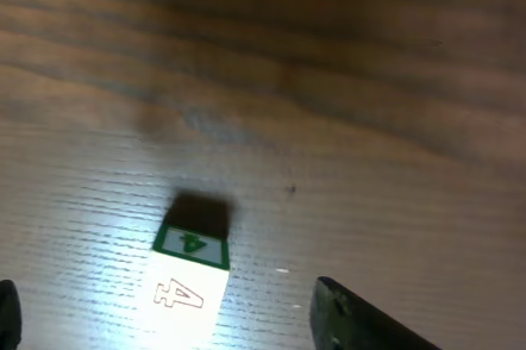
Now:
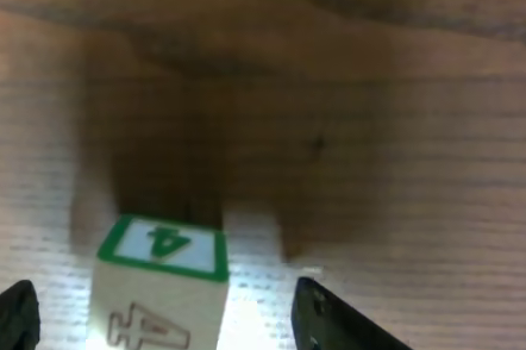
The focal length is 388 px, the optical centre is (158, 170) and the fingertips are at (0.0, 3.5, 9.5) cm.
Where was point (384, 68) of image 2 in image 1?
[337, 147]
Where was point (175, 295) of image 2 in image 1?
[197, 276]
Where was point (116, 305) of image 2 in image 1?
[161, 278]
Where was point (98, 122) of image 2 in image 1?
[151, 162]
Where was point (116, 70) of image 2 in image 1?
[167, 132]
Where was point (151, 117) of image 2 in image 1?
[187, 163]
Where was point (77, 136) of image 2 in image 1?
[136, 170]
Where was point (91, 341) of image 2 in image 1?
[143, 299]
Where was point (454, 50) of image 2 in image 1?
[379, 141]
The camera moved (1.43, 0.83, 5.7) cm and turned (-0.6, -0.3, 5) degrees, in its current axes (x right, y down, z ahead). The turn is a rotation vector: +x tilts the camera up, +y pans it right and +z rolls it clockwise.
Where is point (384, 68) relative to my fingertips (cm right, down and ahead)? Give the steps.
In image 1: (337, 147)
Lens distortion: small
Corrected for the turn = (337, 147) rotated by (0.6, 0.3, -5) degrees = (337, 127)
Parallax in y = 127 − 68 = 59 px
Pixels from centre = 127 − 170 = -43 px
Depth = (focal length × move down − pixels from centre × move ahead) ÷ parallax = (388 × 0.83 − (-43) × 5.7) ÷ 59 = (322.04 − (-245.1)) ÷ 59 = 567.14 ÷ 59 = 9.6 cm
Right of the camera = (x − centre x) × depth ÷ focal length = (384 − 158) × 9.6 ÷ 388 = 5.6 cm
Down from the camera = (y − centre y) × depth ÷ focal length = (68 − 170) × 9.6 ÷ 388 = -2.5 cm
From the fingertips = (right, down, depth) − fingertips = (5.6, -2.5, 9.6) − (0.0, 3.5, 9.5) = (5.6, -6.0, 0.1) cm
Is that point where the fingertips would close? no
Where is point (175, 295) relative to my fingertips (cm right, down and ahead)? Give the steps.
In image 1: (197, 276)
Lens distortion: small
Corrected for the turn = (197, 276) rotated by (0.6, 0.3, -5) degrees = (208, 268)
Parallax in x = 208 − 175 = 33 px
Pixels from centre = 208 − 158 = 50 px
Depth = (focal length × move right − pixels from centre × move ahead) ÷ parallax = (388 × 1.43 − 50 × 5.7) ÷ 33 = (554.84 − 285) ÷ 33 = 269.84 ÷ 33 = 8.2 cm
Right of the camera = (x − centre x) × depth ÷ focal length = (175 − 158) × 8.2 ÷ 388 = 0.4 cm
Down from the camera = (y − centre y) × depth ÷ focal length = (295 − 170) × 8.2 ÷ 388 = 2.6 cm
From the fingertips = (right, down, depth) − fingertips = (0.4, 2.6, 8.2) − (0.0, 3.5, 9.5) = (0.4, -0.9, -1.3) cm
Is that point where the fingertips would close? maybe
